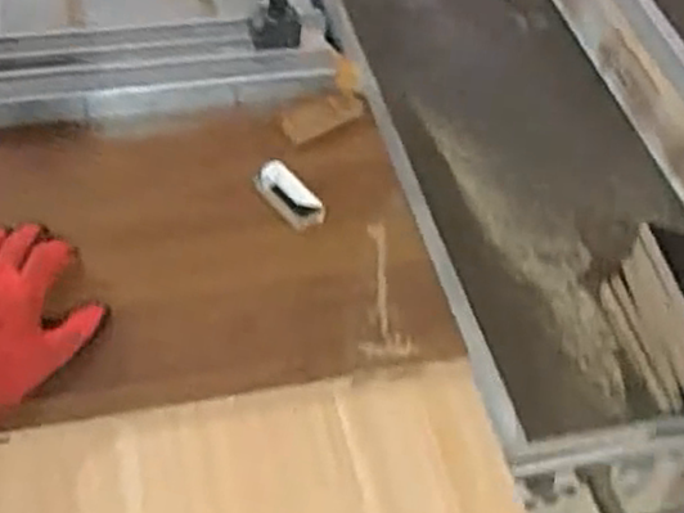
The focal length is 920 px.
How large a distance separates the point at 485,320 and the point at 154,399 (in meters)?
0.311

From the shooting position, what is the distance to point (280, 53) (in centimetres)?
92.7

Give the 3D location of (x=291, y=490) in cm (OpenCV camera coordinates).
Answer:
(-3.8, 17.3, 68.5)

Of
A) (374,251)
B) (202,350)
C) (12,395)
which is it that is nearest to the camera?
(12,395)

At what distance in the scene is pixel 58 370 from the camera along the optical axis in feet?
2.312

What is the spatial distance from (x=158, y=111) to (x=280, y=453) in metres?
0.365

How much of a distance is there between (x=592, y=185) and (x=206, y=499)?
50.3 cm

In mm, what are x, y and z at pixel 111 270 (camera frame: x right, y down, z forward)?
(-196, 12, 771)

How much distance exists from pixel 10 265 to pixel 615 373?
506 mm

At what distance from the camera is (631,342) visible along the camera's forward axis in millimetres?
802

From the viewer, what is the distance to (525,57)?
1086 mm

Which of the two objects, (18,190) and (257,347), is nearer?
(257,347)

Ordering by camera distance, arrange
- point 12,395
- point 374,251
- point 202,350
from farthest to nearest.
point 374,251
point 202,350
point 12,395

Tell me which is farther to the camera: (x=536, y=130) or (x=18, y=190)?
(x=536, y=130)

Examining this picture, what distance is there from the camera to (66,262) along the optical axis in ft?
2.401

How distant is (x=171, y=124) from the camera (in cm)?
87.3

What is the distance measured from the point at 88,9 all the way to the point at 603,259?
64.9cm

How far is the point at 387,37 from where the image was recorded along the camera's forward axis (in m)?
1.115

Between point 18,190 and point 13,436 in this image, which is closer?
point 13,436

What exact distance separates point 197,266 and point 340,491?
228mm

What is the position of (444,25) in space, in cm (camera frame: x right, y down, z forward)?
(12.4, -28.0, 111.7)

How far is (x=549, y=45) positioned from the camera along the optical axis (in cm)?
108.7

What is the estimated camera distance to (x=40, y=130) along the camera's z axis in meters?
0.854
